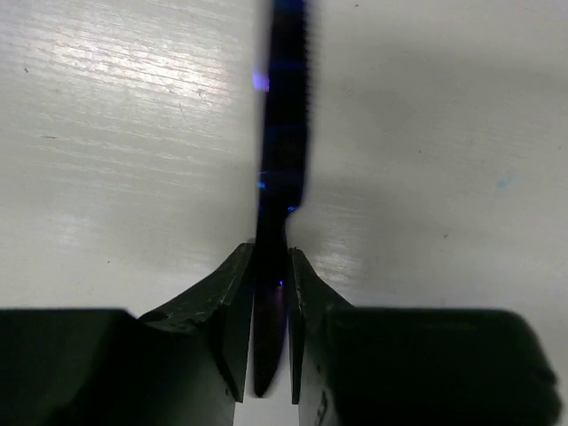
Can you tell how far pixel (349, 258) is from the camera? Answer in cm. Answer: 15.3 cm.
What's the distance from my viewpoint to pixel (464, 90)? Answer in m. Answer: 0.132 m.
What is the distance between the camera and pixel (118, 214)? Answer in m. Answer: 0.141 m.
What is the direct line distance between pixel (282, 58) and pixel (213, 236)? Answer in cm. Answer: 7.5 cm.
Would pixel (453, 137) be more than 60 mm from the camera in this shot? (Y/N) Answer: Y.
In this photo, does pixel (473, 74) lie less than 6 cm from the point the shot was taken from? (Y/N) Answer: N.
